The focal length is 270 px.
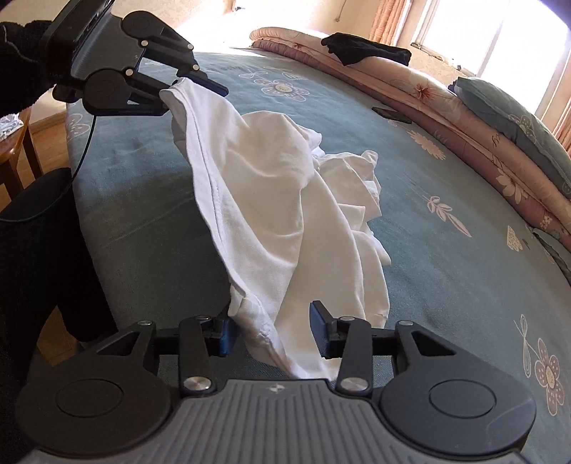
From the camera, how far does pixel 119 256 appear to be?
0.775ft

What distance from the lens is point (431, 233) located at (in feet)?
1.274

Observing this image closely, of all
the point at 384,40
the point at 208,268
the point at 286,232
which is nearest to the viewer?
the point at 286,232

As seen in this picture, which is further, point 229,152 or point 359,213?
point 359,213

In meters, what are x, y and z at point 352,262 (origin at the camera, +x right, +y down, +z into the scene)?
(0.049, 0.011, 0.170)

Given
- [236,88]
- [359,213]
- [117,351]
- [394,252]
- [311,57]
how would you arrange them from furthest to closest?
[311,57]
[236,88]
[394,252]
[359,213]
[117,351]

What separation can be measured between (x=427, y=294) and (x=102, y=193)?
1.425ft

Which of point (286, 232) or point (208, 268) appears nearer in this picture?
point (286, 232)

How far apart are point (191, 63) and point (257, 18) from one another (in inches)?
80.68

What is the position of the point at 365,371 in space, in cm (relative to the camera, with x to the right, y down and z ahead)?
(2.3, 3.3, 6.2)

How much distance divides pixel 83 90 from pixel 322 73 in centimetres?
112.9

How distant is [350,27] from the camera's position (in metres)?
2.017

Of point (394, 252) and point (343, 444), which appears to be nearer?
point (343, 444)

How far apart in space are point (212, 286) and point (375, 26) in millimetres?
2907

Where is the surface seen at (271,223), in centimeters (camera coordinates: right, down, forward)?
(-0.3, -1.4, 17.3)

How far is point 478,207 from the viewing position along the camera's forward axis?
1.736 ft

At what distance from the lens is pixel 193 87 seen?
20.6cm

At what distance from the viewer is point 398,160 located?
54.4cm

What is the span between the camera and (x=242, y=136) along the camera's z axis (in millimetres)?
204

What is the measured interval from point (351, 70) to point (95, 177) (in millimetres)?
1090

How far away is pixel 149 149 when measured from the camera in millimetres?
359

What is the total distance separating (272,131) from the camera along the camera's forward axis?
20.9 centimetres

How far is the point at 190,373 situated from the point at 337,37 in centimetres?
123.1
